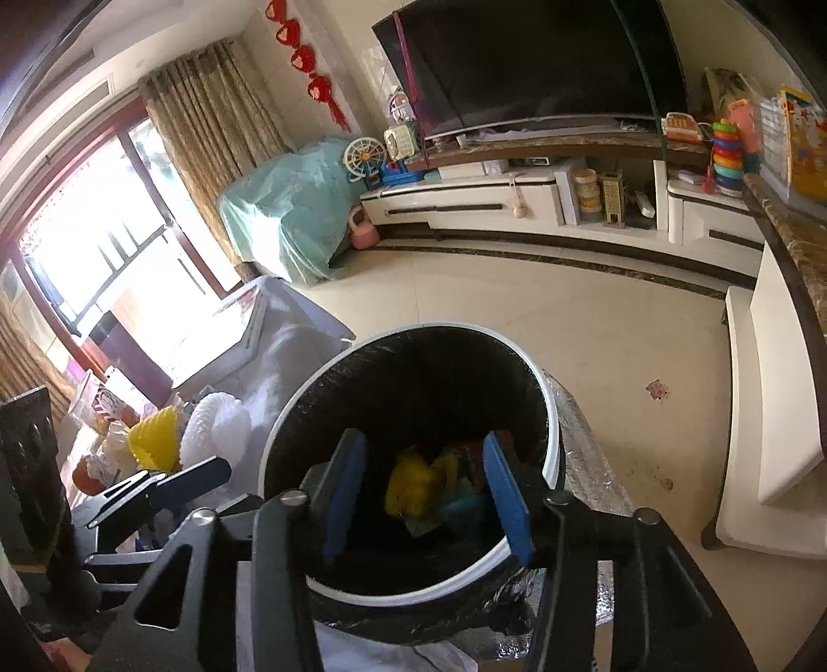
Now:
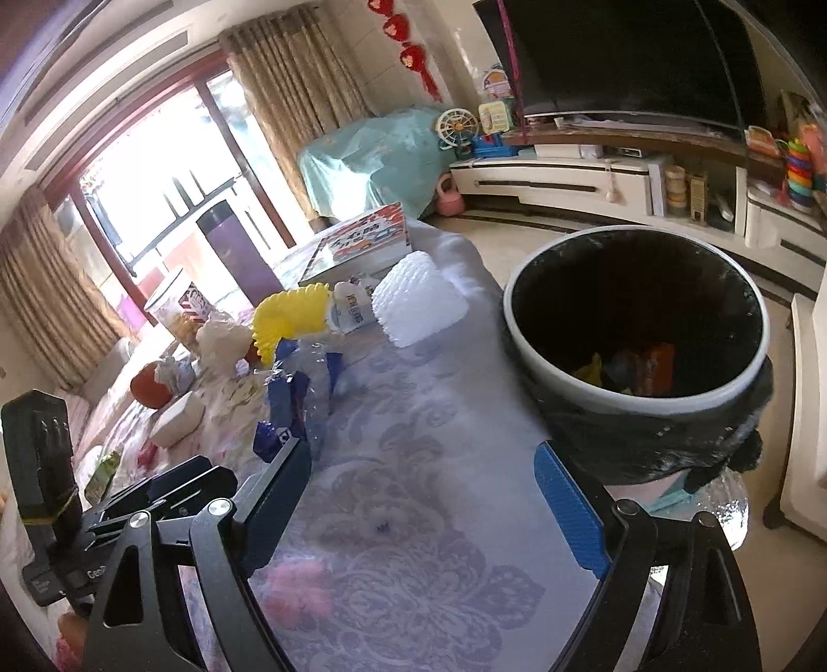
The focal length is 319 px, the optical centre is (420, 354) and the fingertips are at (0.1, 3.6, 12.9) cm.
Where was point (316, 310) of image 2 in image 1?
[169, 434]
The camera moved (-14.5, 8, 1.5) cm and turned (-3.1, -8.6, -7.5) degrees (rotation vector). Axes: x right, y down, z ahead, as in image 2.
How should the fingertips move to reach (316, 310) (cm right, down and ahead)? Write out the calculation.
Match in image 1: (169, 434)
Lens distortion: too large to triangulate
Depth by eye ≈ 29.1 cm
Right of the camera ≈ -9.9 cm
Down from the camera ≈ -4.2 cm
Offset = (right, down, depth) - fingertips = (-9.9, -4.2, 29.1) - (0.1, 3.6, 12.9) = (-10.0, -7.8, 16.2) cm
If I closed now, would that point be between the fingertips? no
